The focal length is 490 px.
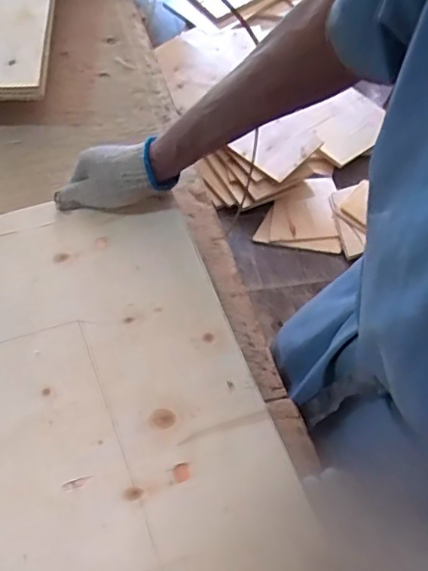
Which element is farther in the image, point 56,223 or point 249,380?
point 56,223

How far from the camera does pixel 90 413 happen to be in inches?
18.19

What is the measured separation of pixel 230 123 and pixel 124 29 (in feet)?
1.47

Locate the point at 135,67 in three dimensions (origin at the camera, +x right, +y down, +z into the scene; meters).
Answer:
(-0.134, -0.328, 0.830)

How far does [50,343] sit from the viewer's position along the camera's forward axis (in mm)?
499

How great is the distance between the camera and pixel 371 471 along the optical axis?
468mm

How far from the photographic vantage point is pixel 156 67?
2.740ft

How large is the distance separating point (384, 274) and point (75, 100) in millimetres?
597

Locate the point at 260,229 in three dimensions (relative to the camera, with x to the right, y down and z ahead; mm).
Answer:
(139, -175, 1866)

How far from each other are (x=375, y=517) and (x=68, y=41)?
2.624ft

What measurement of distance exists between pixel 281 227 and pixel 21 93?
1315mm

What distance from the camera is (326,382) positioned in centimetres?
51.6

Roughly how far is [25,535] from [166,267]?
1.073 ft

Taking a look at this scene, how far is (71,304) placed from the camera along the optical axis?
52.9 cm

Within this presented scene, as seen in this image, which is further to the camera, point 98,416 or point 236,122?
point 236,122

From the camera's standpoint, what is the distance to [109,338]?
0.51 metres

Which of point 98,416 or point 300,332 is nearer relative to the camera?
point 98,416

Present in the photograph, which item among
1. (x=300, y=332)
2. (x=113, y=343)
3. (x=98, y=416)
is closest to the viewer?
(x=98, y=416)

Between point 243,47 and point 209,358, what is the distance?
6.614ft

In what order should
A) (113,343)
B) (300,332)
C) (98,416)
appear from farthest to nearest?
1. (300,332)
2. (113,343)
3. (98,416)

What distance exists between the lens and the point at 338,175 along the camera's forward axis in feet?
6.39

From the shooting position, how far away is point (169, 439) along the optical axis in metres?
0.47

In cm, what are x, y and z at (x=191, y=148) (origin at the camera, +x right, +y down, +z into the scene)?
(-3.2, -13.8, 56.2)
